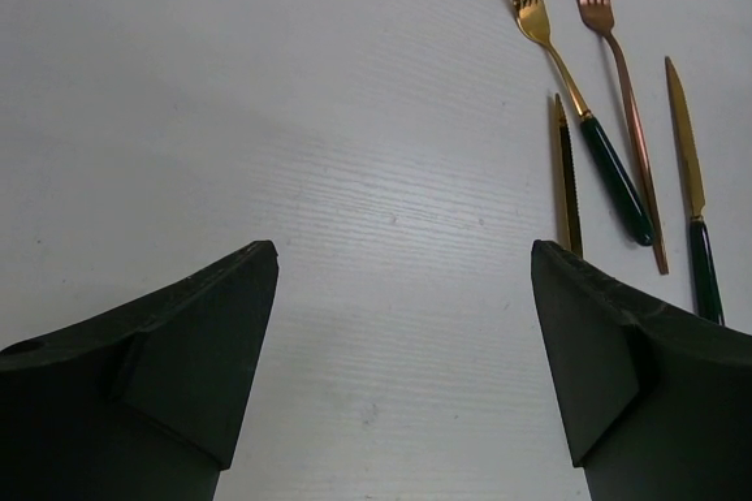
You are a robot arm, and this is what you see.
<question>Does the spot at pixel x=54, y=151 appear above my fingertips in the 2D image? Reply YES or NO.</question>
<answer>YES.</answer>
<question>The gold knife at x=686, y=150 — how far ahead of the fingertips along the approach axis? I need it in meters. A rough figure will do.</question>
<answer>0.15 meters.</answer>
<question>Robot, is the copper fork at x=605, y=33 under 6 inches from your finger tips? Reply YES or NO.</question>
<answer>NO.</answer>
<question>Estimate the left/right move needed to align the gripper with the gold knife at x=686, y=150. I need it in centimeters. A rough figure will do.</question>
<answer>Right by 18 centimeters.</answer>
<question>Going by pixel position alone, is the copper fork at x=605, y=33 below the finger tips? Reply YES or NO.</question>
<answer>NO.</answer>
